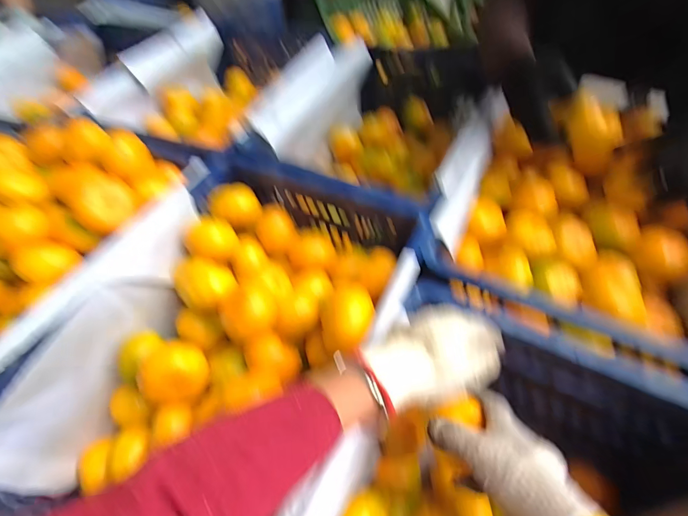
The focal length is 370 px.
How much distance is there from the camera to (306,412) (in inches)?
9.60

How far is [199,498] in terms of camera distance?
0.624 feet

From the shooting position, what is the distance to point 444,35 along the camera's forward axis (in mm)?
1084

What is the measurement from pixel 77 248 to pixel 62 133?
194 mm

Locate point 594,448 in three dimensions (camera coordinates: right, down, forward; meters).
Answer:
(0.314, 0.239, 0.461)

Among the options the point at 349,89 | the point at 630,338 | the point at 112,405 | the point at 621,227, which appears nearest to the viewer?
the point at 630,338

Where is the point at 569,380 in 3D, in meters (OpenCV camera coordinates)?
(0.241, 0.132, 0.394)

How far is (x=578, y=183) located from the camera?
2.046ft

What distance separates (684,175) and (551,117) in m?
0.192

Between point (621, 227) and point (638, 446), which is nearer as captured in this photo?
point (638, 446)

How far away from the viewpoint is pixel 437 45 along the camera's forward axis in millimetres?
1107

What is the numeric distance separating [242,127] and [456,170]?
37.3 cm

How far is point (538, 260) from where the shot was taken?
0.517 metres

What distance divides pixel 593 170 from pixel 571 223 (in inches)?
4.37

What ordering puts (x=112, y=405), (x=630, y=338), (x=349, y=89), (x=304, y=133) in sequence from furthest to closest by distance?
1. (x=349, y=89)
2. (x=304, y=133)
3. (x=112, y=405)
4. (x=630, y=338)

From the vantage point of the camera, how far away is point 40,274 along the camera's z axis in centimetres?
47.3

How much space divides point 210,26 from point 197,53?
0.072 metres

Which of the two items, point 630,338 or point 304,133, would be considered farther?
point 304,133

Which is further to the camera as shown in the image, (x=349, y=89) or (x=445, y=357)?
(x=349, y=89)

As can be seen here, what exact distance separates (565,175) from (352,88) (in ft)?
1.635

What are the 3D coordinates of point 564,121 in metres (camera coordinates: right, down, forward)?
(0.319, -0.198, 0.530)

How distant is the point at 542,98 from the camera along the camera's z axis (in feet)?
1.740

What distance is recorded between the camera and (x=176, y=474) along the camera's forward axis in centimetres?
18.9
